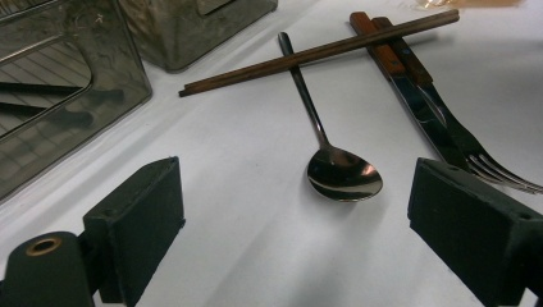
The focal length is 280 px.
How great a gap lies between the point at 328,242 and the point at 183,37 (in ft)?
0.57

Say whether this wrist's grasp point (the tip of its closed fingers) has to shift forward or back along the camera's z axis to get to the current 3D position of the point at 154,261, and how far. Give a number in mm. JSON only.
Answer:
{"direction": "back", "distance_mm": 36}

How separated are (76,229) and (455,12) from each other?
328 mm

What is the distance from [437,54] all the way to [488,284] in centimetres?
23.8

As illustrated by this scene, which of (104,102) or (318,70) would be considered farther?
(318,70)

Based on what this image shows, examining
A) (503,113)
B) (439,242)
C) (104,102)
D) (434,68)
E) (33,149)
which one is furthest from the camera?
(434,68)

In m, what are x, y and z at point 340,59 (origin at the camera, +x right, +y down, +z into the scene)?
(0.058, -0.080, 0.236)

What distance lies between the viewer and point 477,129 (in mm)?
187

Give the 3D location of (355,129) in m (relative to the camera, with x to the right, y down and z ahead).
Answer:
(0.056, -0.016, 0.186)

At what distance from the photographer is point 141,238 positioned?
7.0 centimetres

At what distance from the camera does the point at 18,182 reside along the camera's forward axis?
15.0 centimetres

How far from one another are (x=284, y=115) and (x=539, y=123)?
0.579 feet

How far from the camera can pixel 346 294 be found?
123 mm

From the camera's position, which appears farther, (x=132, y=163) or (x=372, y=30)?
(x=372, y=30)

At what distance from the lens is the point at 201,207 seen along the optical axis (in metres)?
0.15

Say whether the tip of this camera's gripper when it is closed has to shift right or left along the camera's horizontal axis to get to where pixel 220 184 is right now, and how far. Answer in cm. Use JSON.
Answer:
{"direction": "left", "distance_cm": 3.8}

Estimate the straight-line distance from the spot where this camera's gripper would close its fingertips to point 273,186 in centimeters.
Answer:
4.6

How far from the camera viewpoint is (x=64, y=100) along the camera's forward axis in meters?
0.15

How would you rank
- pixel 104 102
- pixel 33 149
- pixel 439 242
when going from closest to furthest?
1. pixel 439 242
2. pixel 33 149
3. pixel 104 102

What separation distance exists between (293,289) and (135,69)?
0.16m

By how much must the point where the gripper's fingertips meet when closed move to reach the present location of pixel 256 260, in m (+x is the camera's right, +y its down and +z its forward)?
(-0.017, 0.043, 0.019)

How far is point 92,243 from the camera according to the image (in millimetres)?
62

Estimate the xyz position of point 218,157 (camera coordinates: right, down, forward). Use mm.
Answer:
(-32, 3, 170)

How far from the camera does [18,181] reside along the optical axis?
14.9 cm

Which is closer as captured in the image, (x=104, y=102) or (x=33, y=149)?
(x=33, y=149)

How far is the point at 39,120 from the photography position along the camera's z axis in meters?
0.14
